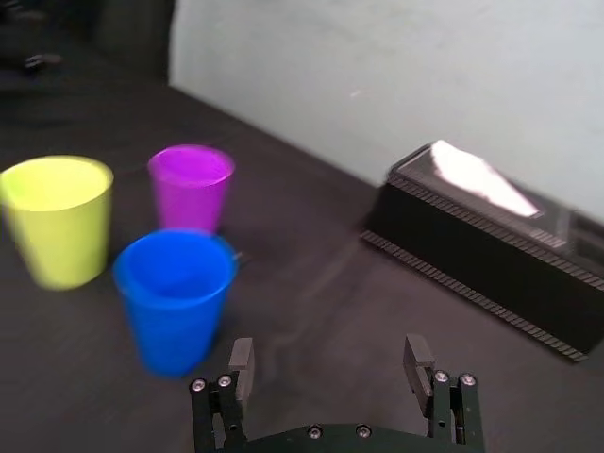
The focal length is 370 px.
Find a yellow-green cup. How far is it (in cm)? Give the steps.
Position in the image: (55, 197)
Endpoints: (56, 156), (56, 289)
Apparent size = 289 − 156 = 133 px
Real size ≈ 9.9 cm
Distance from the camera = focal length × real size ÷ apparent size = 370 × 9.9 ÷ 133 = 27.5 cm
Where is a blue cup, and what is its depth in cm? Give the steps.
Position in the image: (175, 274)
Endpoints: (143, 362), (188, 231)
Apparent size = √((188 − 143)² + (362 − 231)²) = 139 px
Real size ≈ 9.1 cm
Distance from the camera = focal length × real size ÷ apparent size = 370 × 9.1 ÷ 139 = 24.2 cm
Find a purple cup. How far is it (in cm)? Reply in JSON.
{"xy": [190, 174], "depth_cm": 34.6}
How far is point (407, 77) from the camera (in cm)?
71.2
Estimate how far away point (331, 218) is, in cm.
45.2
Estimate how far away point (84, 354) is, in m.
0.24
